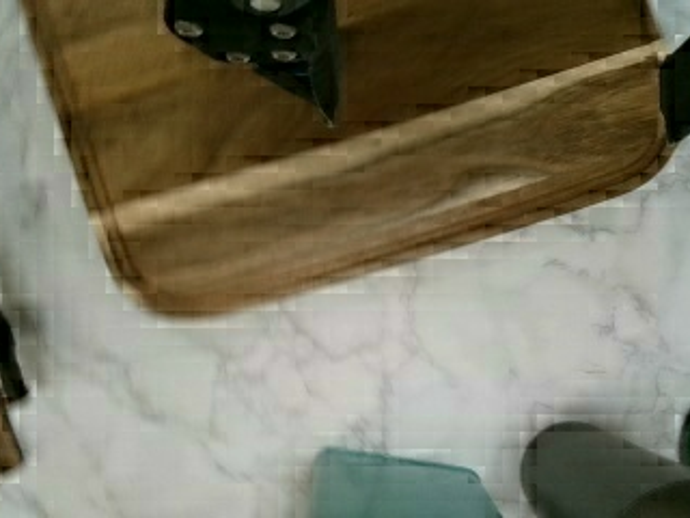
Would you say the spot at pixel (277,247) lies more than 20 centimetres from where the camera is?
yep

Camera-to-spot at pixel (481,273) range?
Looks like 44.7 centimetres.

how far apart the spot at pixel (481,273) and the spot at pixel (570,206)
Estimated: 7.2 centimetres.

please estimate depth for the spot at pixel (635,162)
Maybe 43.3 centimetres.

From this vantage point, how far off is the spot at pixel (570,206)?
I'd say 43.4 centimetres.

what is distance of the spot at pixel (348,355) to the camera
Roughly 44.8 centimetres from the viewpoint.

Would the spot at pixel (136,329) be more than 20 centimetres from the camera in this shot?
yep

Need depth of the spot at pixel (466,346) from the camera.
The spot at pixel (466,346) sits about 44.7 centimetres away.

